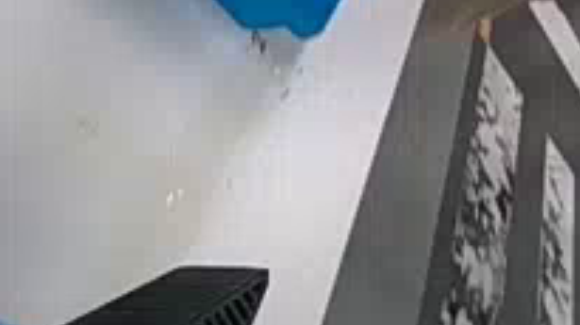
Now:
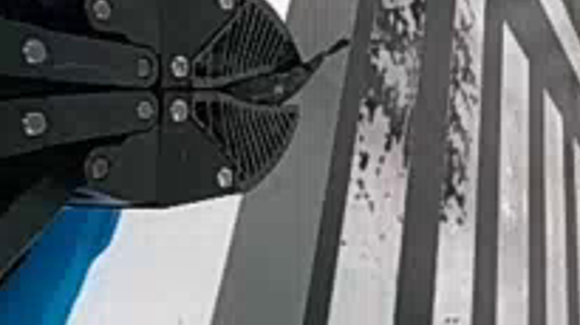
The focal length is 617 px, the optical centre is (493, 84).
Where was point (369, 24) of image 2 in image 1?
[452, 219]
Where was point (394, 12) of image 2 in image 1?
[479, 205]
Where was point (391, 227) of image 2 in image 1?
out of view
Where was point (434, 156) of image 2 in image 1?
out of view
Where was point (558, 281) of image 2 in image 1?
out of view
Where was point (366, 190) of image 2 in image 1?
out of view
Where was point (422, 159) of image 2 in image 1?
out of view
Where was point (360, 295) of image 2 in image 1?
out of view
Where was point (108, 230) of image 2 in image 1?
out of view
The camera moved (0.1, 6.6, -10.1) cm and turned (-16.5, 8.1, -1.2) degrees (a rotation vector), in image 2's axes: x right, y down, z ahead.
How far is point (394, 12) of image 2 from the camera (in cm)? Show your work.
Same point in image 1: (479, 205)
Lens distortion: small
Corrected for the turn = (479, 205) rotated by (16.5, -8.1, 1.2) degrees = (390, 25)
Shift in y = 25 - 12 = 13 px
Pixels from centre = 25 - 84 = -59 px
Depth = (focal length * move down - pixels from centre * move ahead) / shift = (617 * 6.6 - (-59) * (-10.1)) / 13 = (4072.2 - 595.9) / 13 = 3476.3 / 13 = 267.4 cm
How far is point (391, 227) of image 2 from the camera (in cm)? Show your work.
Same point in image 1: out of view, so can't triangulate
Depth ~ 234.7 cm
